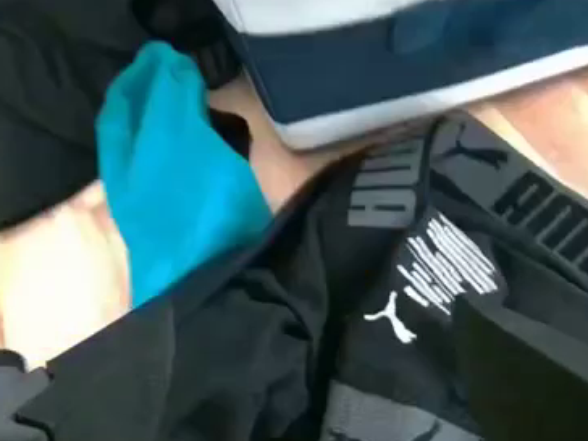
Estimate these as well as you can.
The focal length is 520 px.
> how far sideways is the printed waistband at pixel (x=527, y=201) from the tool tip
Right by 100 millimeters
> If the hand keeps moving straight where it points, how far until the fingertips are level with the printed waistband at pixel (x=527, y=201)?
120 millimeters
